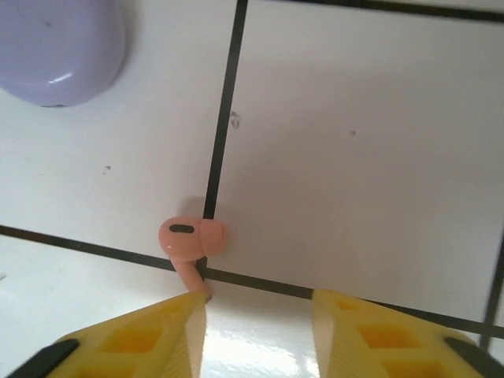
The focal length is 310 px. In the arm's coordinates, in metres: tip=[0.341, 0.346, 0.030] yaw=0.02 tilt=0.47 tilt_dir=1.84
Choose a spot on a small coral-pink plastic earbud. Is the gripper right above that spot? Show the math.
Small coral-pink plastic earbud: at (187, 238)
Where the gripper would land: (264, 288)
Offset right in the image ≈ -0.024 m
Offset up in the image ≈ 0.020 m
Image right, in the arm's axes = (cos(yaw), sin(yaw)) = (cos(0.02), sin(0.02)) = (1.000, 0.020)
Image up, in the arm's axes = (-sin(yaw), cos(yaw)) = (-0.020, 1.000)
Move = offset right × image right + offset up × image up = -0.024 × (1.000, 0.020) + 0.020 × (-0.020, 1.000) = (-0.024, 0.020) m
New position = tip + move = (0.341, 0.346) + (-0.024, 0.020) = (0.317, 0.366) m
Distance to move = √((-0.024)² + 0.020²) = 0.031 m
Lined up (within 0.02 m)? 0.031 ≥ 0.02, so no
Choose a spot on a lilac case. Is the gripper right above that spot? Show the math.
Lilac case: at (61, 46)
Where the gripper would land: (264, 288)
Offset right in the image ≈ -0.060 m
Offset up in the image ≈ 0.081 m
Image right, in the arm's axes = (cos(yaw), sin(yaw)) = (cos(0.02), sin(0.02)) = (1.000, 0.020)
Image up, in the arm's axes = (-sin(yaw), cos(yaw)) = (-0.020, 1.000)
Move = offset right × image right + offset up × image up = -0.060 × (1.000, 0.020) + 0.081 × (-0.020, 1.000) = (-0.062, 0.080) m
New position = tip + move = (0.341, 0.346) + (-0.062, 0.080) = (0.279, 0.426) m
Distance to move = √((-0.062)² + 0.080²) = 0.101 m
Lined up (within 0.02 m)? 0.101 ≥ 0.02, so no
